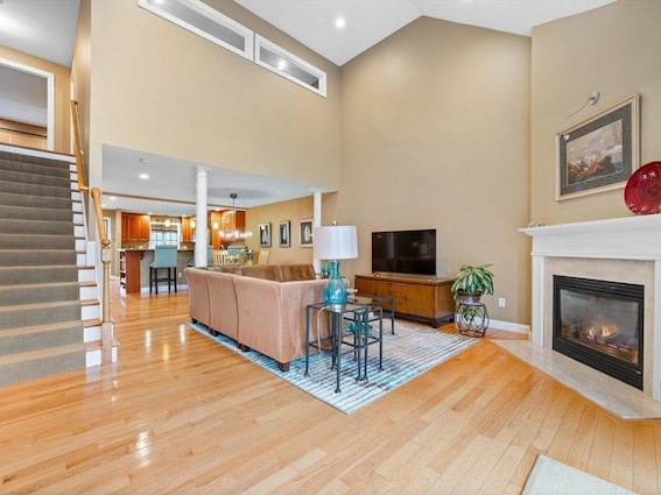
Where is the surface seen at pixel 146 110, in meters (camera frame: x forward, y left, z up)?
(4.12, 2.45, 1.82)

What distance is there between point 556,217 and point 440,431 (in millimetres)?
2831

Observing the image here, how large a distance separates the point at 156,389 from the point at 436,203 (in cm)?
438

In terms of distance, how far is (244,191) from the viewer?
7.01 metres

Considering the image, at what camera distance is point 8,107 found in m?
7.33

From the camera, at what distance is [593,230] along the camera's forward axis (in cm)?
286

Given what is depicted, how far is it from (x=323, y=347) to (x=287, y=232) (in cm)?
551

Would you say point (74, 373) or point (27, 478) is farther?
point (74, 373)

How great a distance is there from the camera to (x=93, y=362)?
112 inches

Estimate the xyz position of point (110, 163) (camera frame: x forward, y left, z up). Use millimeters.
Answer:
(4700, 3339, 1271)

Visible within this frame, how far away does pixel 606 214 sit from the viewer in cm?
297

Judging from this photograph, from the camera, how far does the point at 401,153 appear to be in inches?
218

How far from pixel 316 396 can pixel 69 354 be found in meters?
2.23

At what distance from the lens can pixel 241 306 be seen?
325cm

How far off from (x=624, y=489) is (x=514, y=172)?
3.65 metres

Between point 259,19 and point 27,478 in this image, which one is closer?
point 27,478

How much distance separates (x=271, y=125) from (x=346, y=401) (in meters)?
4.72

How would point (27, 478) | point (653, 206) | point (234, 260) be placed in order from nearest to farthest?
point (27, 478) → point (653, 206) → point (234, 260)

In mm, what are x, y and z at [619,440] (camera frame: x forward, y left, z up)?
(1865, -1694, -1135)

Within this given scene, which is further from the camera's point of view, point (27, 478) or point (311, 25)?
point (311, 25)

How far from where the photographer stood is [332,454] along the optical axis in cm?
170

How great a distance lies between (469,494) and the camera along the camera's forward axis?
146 centimetres

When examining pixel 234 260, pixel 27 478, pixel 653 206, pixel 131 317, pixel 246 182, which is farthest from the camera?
pixel 234 260
